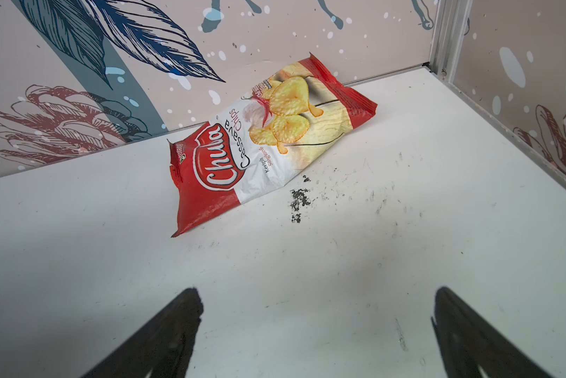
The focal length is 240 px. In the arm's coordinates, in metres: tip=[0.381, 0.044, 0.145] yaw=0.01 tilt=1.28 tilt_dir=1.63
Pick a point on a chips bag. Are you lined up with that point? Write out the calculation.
Chips bag: pixel (251, 148)
Where the gripper would land if it went straight down: (342, 360)
Gap right in the picture ~ -0.098 m
Gap up in the picture ~ 0.203 m
Picture right, in the arm's axes = (cos(yaw), sin(yaw)) = (cos(0.01), sin(0.01)) = (1.000, 0.010)
Picture up, in the arm's axes = (-sin(yaw), cos(yaw)) = (-0.010, 1.000)
Move = gap right * picture right + gap up * picture up = -0.098 * (1.000, 0.010) + 0.203 * (-0.010, 1.000) = (-0.100, 0.202) m
Goal = tip + move = (0.381, 0.044) + (-0.100, 0.202) = (0.281, 0.246) m
Distance to move = sqrt((-0.100)**2 + 0.202**2) = 0.225 m
Lined up (within 0.02 m)? 0.225 >= 0.02, so no
